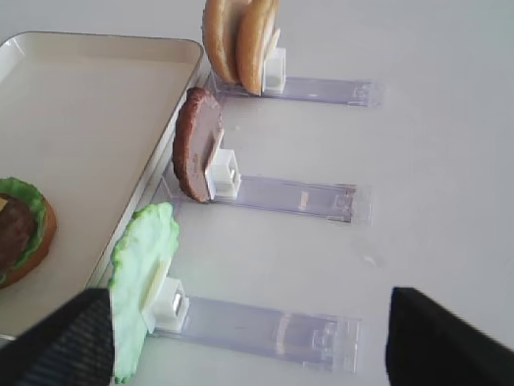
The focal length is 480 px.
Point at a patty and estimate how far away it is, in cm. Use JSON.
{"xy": [197, 142], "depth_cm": 36.8}
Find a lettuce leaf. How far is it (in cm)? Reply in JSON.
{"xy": [145, 270], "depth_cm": 30.5}
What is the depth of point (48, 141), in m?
0.492
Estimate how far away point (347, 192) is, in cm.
41.6
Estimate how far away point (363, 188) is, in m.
0.417
